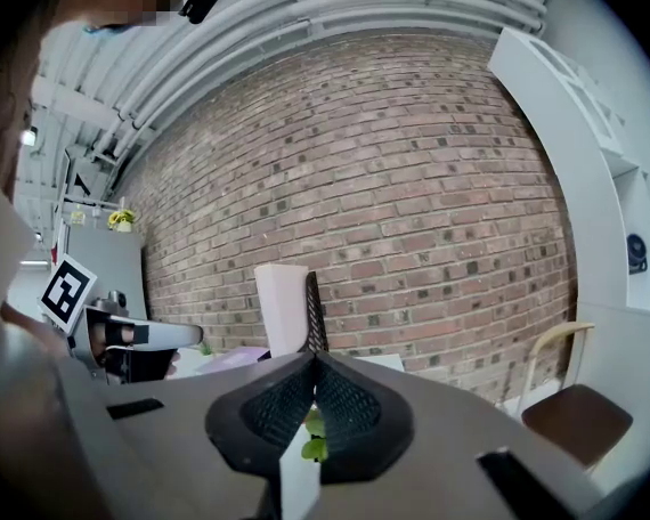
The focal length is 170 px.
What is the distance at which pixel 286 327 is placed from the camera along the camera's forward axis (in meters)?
0.35

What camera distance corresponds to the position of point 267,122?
689 mm

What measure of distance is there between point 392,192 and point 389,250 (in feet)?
0.66

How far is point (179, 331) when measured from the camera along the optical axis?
0.15m

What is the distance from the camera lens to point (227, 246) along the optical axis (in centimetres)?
69.7

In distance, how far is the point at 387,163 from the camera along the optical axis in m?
0.55

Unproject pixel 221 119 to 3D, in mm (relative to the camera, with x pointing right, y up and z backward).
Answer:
(-610, 856, -778)

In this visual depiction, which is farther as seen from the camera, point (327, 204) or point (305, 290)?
point (327, 204)

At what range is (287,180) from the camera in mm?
642

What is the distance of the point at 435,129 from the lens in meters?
0.51

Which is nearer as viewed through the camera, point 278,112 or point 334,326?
point 334,326

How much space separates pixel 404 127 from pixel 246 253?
802mm

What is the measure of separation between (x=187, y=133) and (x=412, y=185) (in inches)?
57.14

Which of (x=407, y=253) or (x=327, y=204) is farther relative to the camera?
(x=327, y=204)

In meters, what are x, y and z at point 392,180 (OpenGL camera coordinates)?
(0.234, 0.274, -0.548)

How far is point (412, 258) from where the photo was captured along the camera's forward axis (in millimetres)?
524

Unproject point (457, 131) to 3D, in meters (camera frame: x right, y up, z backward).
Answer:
(0.518, 0.506, -0.490)

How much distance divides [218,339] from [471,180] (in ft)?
4.07

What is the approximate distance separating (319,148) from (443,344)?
84.7 cm

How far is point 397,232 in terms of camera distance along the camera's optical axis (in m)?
0.54

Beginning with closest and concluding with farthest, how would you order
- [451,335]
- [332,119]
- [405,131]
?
1. [451,335]
2. [405,131]
3. [332,119]

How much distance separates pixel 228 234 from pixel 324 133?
1.922ft

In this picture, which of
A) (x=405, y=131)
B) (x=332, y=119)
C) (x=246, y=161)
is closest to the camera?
(x=405, y=131)
